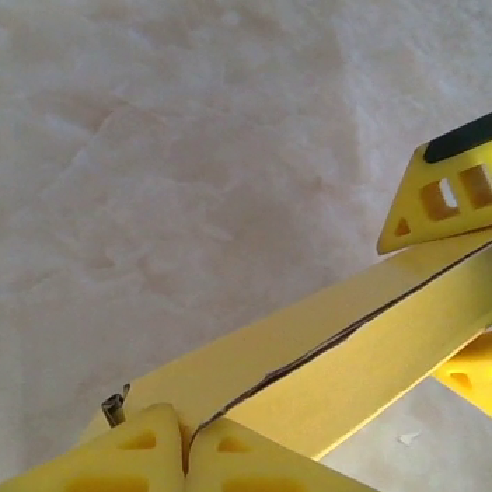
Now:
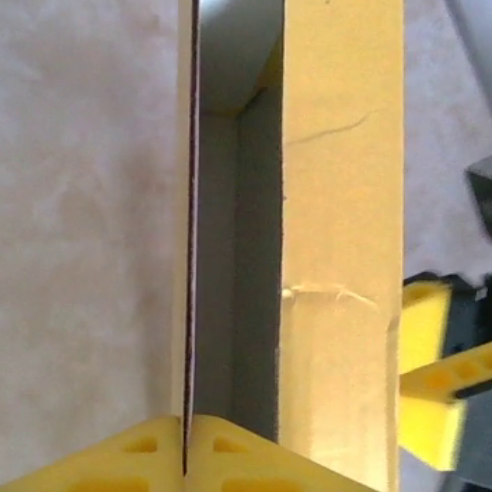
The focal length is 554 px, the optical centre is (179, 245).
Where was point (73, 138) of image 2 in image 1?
[260, 287]
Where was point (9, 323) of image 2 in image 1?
hidden
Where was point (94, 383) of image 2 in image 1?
out of view
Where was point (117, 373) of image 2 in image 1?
out of view
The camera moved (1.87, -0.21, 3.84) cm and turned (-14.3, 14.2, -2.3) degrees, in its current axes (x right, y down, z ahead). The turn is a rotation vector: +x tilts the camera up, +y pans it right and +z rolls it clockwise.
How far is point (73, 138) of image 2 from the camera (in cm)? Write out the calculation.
In image 1: (260, 287)
Lens distortion: small
Corrected for the turn = (260, 287) rotated by (14.3, -14.2, 2.3) degrees = (122, 148)
Shift in x = 122 - 73 = 49 px
Pixels from centre = 122 - 179 = -57 px
Depth = (focal length * move right - pixels from centre * move ahead) / shift = (554 * 1.87 - (-57) * 3.84) / 49 = (1035.98 - (-218.88)) / 49 = 1254.86 / 49 = 25.6 cm
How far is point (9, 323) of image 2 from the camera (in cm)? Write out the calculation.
In image 1: hidden, so can't triangulate
Depth by eye: about 21.8 cm
